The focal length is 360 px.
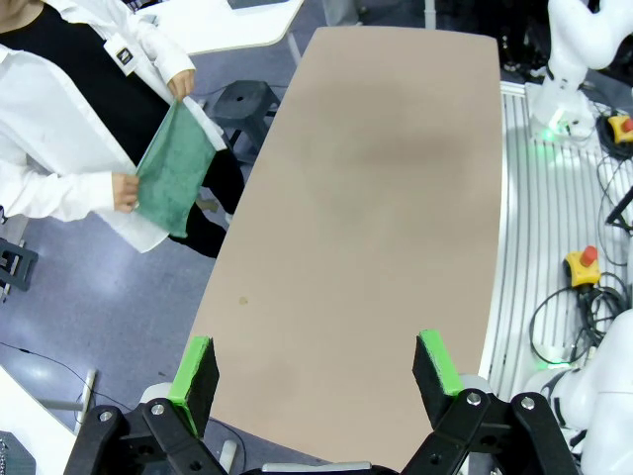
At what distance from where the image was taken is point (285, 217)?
2.658 feet

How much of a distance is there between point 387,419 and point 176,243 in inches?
67.03

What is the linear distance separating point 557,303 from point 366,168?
1.853ft

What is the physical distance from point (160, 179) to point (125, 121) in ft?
0.711

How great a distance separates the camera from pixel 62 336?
1.951 meters

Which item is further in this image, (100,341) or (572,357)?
(100,341)

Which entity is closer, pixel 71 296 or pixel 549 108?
pixel 549 108

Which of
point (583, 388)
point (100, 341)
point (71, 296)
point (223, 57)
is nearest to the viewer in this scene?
point (583, 388)

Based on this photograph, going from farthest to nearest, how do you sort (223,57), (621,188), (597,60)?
1. (223,57)
2. (621,188)
3. (597,60)

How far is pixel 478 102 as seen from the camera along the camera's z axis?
2.665ft

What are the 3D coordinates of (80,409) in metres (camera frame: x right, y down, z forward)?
(-1.397, 0.982, 1.646)

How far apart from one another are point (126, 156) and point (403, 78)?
757 millimetres

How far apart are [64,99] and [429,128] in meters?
0.844

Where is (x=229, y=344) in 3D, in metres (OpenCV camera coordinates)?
(-0.181, 0.213, 0.721)

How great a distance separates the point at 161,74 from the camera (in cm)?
83.2

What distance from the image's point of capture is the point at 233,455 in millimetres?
1486

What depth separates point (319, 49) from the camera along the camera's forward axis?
102.6 cm

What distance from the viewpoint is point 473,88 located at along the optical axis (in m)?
0.832

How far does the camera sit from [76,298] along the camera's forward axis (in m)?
2.037

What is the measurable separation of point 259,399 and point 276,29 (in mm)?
1197

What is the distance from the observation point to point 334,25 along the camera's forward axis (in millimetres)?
2315

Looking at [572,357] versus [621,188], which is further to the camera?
[621,188]

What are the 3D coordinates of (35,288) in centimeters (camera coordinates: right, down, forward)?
(-221.3, 35.1, 219.9)
